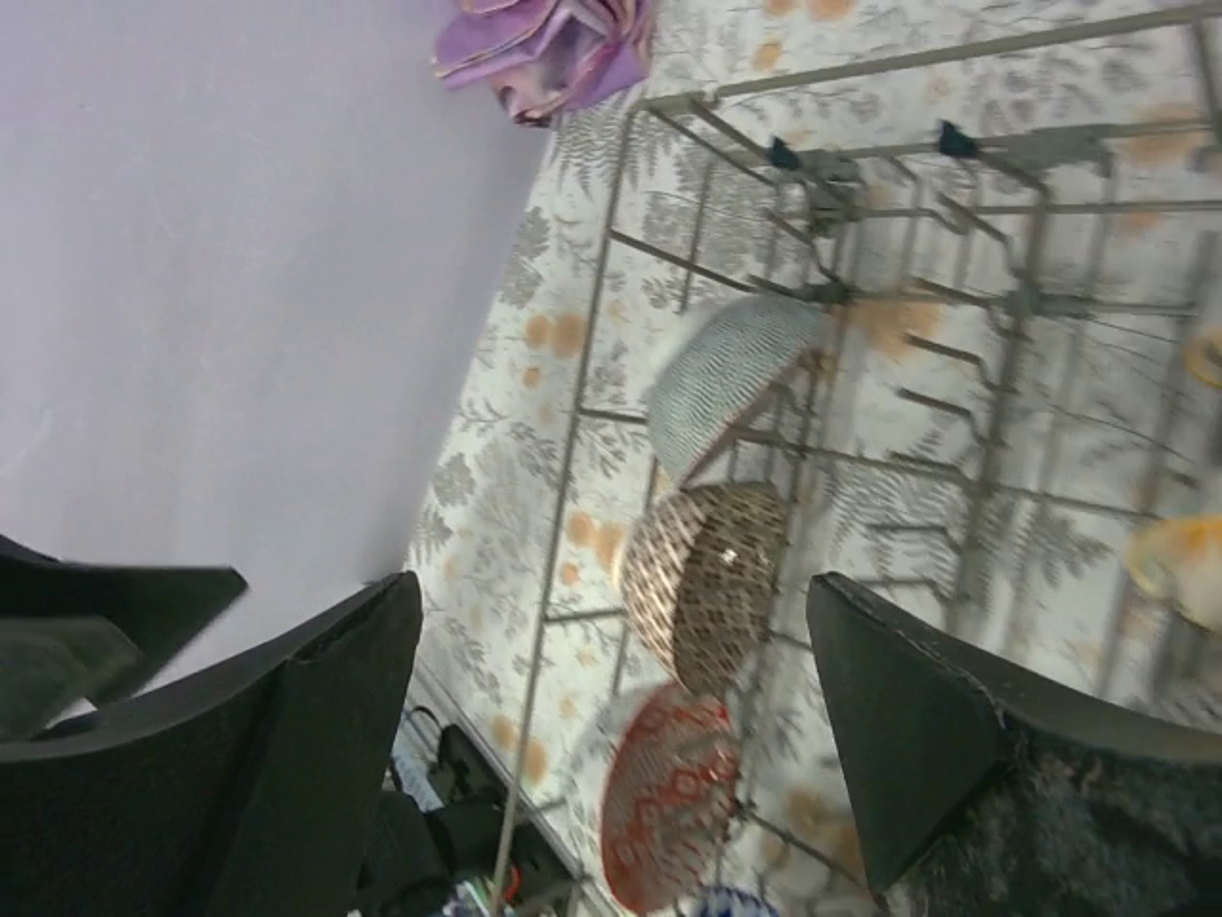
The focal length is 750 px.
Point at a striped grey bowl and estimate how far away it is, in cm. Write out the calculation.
Pixel: (711, 386)
Edge pixels: (653, 450), (790, 301)
Apparent span = sqrt((790 - 653)**2 + (450 - 301)**2) = 202 px
Physical span ~ 9.5 cm
Distance = focal length * physical span / apparent span = 750 * 9.5 / 202 = 35.3 cm
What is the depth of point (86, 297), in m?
0.531
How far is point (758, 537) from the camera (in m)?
0.396
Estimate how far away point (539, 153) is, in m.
0.654
